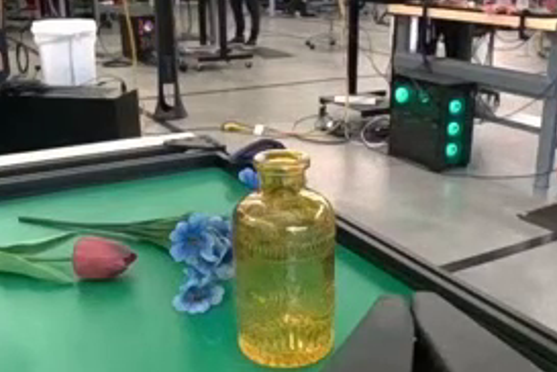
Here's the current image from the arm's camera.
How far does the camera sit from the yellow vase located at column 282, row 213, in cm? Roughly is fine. From the lens, the yellow vase located at column 282, row 213 is about 39 cm away.
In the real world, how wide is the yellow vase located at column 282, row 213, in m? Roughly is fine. The physical width of the yellow vase located at column 282, row 213 comes out to 0.06 m.
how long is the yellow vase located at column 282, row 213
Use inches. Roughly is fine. From one end to the other, the yellow vase located at column 282, row 213 is roughly 5 in.
